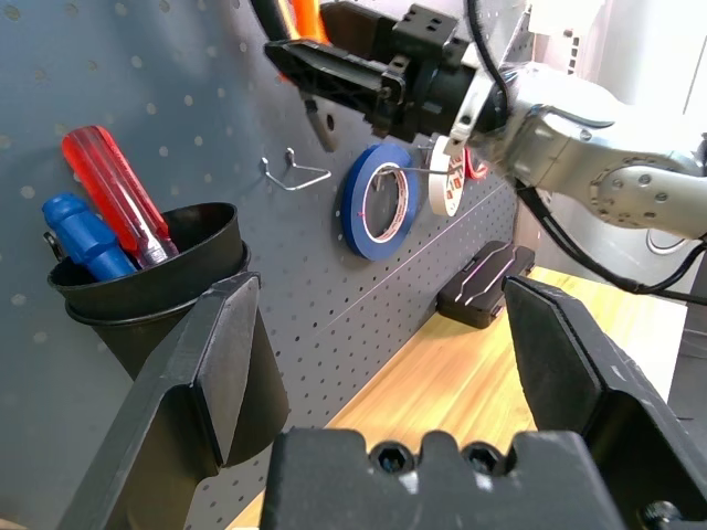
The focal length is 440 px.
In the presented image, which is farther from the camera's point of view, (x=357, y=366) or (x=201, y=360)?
(x=357, y=366)

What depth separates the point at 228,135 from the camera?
29.4 centimetres

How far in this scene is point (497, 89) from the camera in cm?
23.1

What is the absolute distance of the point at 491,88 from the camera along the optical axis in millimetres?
229

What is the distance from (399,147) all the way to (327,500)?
0.420 metres

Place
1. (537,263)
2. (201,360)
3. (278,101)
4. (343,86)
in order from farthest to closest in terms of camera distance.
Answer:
(537,263) > (278,101) > (343,86) > (201,360)

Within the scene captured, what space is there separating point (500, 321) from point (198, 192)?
0.470 meters

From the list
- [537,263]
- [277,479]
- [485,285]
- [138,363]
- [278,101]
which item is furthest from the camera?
[537,263]

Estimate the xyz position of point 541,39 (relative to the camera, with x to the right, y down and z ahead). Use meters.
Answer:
(0.316, -0.376, 0.719)

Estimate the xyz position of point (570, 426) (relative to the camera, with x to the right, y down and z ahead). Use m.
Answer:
(0.044, 0.033, 0.088)

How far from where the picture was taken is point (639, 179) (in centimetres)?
22.0

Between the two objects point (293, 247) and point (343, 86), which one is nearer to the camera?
point (343, 86)

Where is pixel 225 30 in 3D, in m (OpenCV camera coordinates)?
(-0.078, -0.148, 0.273)

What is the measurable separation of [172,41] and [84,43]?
0.048m

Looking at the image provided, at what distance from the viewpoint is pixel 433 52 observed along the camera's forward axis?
23.0cm

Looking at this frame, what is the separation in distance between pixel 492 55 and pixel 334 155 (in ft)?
0.605

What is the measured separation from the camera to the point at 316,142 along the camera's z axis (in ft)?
1.186

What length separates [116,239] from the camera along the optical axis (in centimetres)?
21.3

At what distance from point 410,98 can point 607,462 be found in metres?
0.213

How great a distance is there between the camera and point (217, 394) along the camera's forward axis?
0.303 ft

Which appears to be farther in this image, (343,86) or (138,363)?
(343,86)

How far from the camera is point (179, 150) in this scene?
0.885ft

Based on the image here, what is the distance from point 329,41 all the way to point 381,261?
0.249 meters
